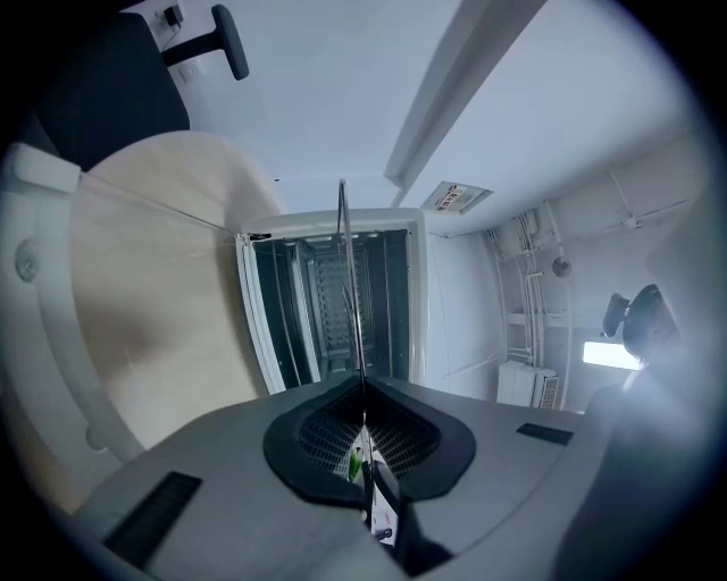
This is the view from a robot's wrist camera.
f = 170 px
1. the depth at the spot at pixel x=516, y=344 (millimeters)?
1863 mm
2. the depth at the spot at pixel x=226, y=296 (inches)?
6.9 in
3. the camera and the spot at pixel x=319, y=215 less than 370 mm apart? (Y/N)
Y
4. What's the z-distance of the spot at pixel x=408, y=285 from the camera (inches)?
10.0 in
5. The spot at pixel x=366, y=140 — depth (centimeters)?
83.1 cm
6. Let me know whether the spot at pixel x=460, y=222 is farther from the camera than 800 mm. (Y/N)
Y
